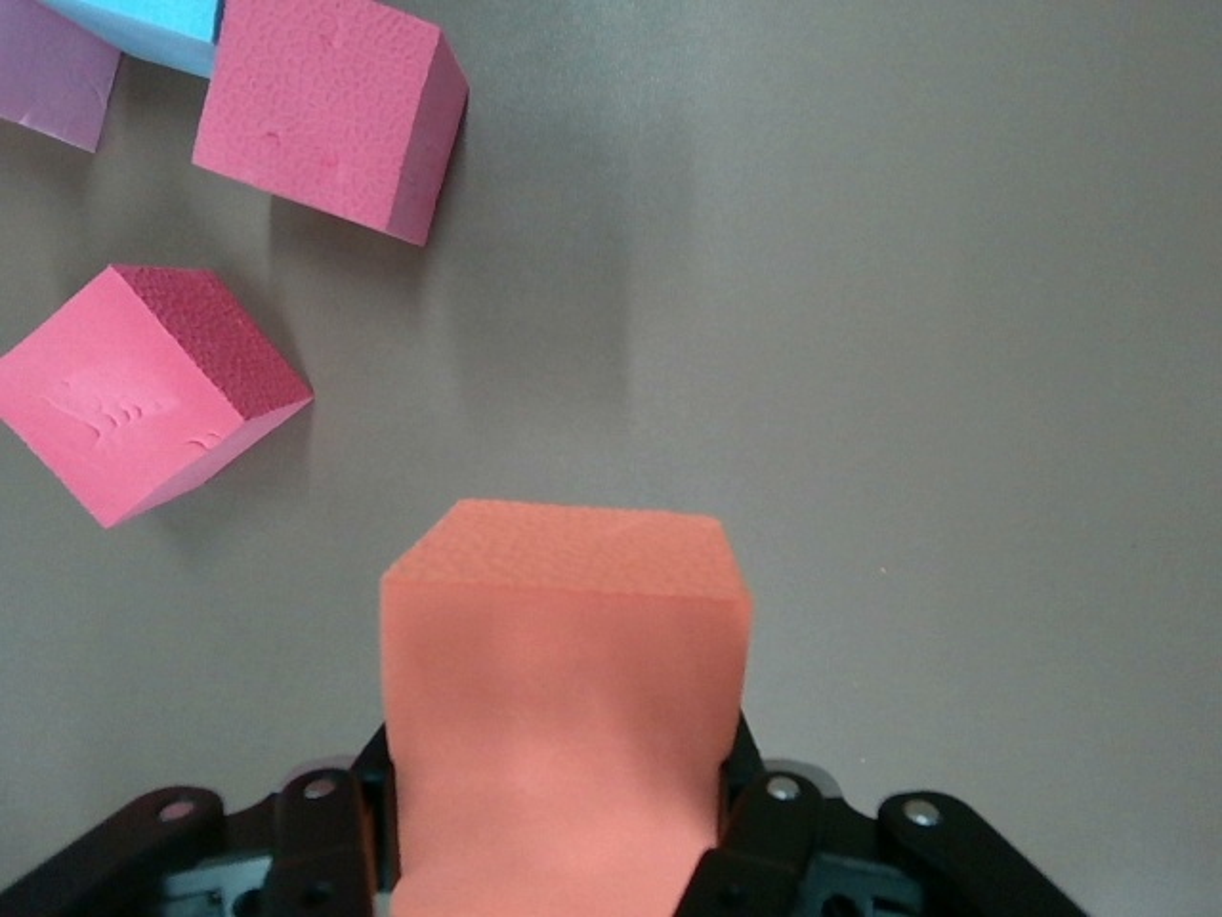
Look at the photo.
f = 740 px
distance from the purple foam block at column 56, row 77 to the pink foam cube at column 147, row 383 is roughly 11 cm
